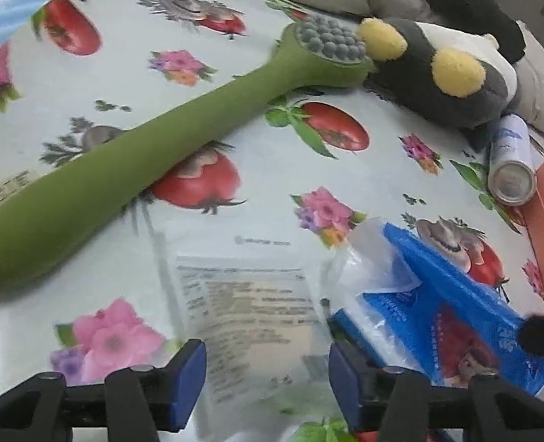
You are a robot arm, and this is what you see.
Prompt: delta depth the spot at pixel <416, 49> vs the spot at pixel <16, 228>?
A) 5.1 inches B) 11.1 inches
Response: B)

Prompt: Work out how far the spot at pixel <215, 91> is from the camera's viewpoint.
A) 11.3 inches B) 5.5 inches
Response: A)

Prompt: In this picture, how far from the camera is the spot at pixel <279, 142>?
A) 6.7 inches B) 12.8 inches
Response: B)

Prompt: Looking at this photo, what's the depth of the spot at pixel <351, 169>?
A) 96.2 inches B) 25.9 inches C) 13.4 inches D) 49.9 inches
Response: C)

